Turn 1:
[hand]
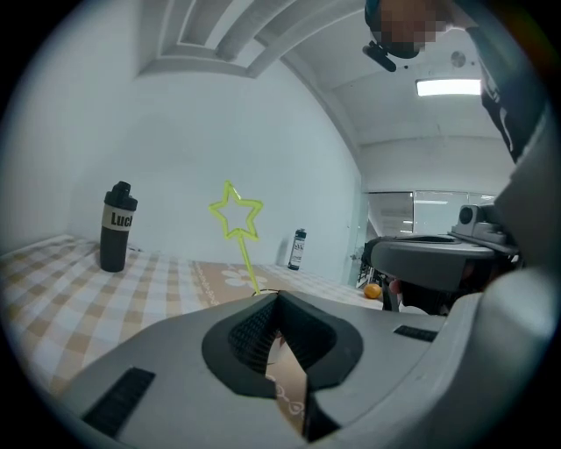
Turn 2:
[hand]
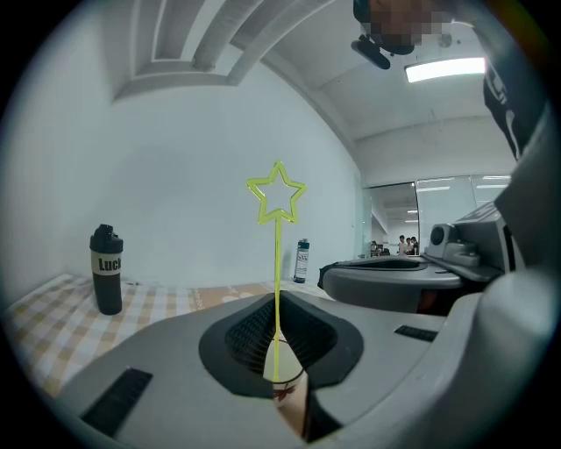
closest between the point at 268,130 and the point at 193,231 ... the point at 193,231
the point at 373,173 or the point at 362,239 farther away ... the point at 373,173
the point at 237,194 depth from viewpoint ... 602 mm
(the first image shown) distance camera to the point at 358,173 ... 2028 mm
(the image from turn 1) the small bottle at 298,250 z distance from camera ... 811 mm
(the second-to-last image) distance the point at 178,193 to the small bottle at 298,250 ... 693 mm
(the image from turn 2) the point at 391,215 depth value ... 3523 mm
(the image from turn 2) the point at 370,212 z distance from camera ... 2273 mm
